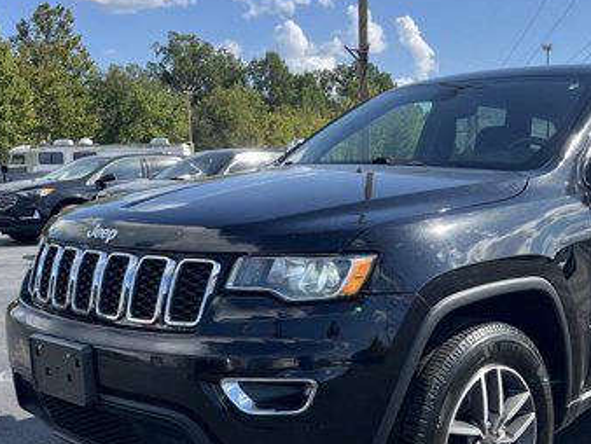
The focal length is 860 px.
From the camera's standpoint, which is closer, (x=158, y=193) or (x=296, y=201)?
(x=296, y=201)

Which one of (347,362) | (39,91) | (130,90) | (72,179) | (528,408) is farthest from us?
(130,90)

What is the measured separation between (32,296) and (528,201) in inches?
74.8

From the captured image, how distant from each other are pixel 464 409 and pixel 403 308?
0.53 m

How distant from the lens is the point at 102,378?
9.20 feet

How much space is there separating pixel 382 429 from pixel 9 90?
4300cm

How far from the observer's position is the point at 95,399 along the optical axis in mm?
2817

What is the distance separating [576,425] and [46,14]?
70.1 m

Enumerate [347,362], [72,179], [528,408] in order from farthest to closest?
[72,179] → [528,408] → [347,362]

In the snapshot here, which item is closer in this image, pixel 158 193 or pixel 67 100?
pixel 158 193

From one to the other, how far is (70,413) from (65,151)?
95.5 feet

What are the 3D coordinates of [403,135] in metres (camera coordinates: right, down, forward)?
(0.51, -0.41, 4.12)

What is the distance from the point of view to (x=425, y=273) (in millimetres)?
2638

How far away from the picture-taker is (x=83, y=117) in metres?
56.5

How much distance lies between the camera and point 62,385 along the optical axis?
2.96 metres

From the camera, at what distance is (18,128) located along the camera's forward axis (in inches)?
1728

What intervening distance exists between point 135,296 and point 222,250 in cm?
36

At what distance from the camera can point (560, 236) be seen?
122 inches

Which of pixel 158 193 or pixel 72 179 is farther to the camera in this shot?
pixel 72 179

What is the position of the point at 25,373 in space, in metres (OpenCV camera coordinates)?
(-0.98, 0.56, 3.28)

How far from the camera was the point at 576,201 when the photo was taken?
3226mm

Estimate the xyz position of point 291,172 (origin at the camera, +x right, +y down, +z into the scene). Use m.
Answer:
(-0.01, -0.21, 3.68)

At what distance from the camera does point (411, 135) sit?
4075 millimetres
